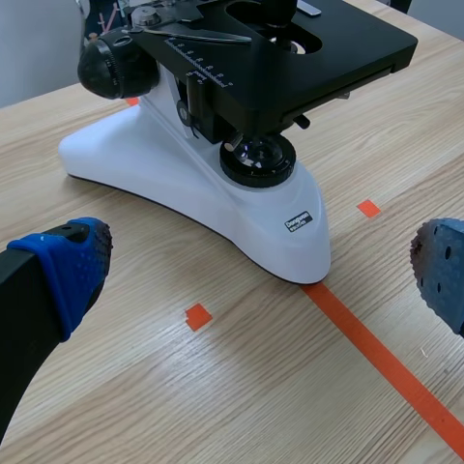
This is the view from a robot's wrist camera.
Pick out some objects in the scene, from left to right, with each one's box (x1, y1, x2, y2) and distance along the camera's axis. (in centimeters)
1. orange tape strip: [186, 304, 213, 332]; 32.3 cm
2. orange tape strip: [358, 200, 381, 218]; 40.4 cm

